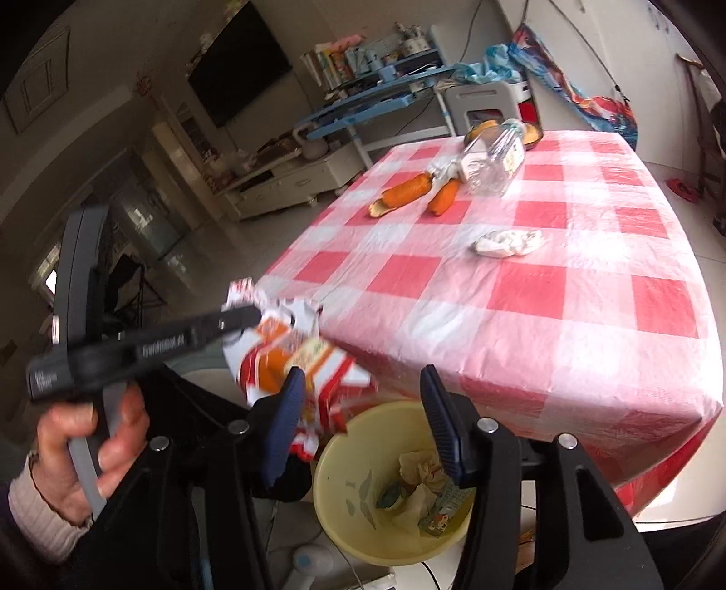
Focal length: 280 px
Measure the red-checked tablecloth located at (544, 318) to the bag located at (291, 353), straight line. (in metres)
around 0.165 metres

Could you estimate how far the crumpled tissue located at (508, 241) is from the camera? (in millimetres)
around 196 millimetres

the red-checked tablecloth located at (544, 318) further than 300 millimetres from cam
no

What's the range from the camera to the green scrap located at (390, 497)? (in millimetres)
around 432 millimetres

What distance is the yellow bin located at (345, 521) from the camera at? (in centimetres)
around 29.2 centimetres

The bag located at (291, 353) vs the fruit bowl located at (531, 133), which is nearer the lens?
the bag

